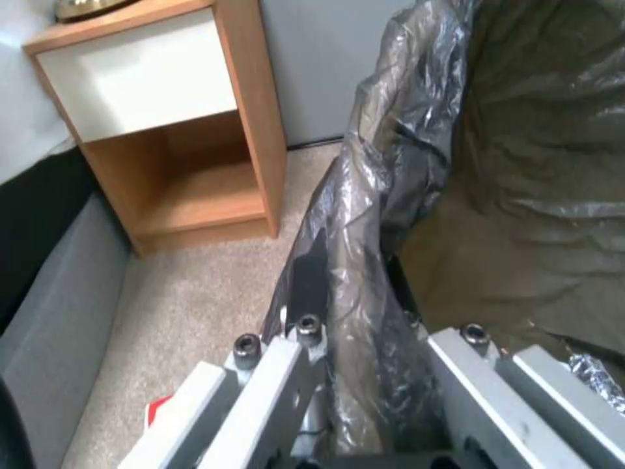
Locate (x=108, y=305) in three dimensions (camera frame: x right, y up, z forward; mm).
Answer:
(-437, -108, 679)

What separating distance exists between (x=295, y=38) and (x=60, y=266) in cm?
67.3

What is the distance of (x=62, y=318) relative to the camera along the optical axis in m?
0.57

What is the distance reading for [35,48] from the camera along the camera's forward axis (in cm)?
55.2

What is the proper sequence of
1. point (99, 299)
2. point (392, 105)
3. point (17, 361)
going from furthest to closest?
point (99, 299) > point (17, 361) > point (392, 105)

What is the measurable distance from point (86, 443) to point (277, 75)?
30.91 inches

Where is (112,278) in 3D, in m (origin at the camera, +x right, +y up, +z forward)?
(-0.446, -0.068, 0.710)

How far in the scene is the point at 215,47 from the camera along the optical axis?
55.2 centimetres

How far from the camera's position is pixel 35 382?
1.665 feet

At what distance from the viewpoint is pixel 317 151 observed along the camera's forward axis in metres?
1.02

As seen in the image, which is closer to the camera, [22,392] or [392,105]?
[392,105]

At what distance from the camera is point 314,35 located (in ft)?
2.80

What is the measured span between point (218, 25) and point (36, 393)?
536mm

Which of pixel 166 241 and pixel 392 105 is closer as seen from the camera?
pixel 392 105

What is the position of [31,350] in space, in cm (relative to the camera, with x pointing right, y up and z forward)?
(-45.0, -13.6, 50.6)

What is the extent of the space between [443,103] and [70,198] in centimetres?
74.6

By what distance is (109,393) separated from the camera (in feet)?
2.00

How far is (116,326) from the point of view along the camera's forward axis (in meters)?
0.70

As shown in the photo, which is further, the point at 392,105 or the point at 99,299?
the point at 99,299

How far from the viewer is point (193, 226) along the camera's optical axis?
2.799 feet

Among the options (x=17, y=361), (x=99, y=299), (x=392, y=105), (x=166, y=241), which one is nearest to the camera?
(x=392, y=105)

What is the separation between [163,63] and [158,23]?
53mm

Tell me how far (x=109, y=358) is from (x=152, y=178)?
0.43 metres
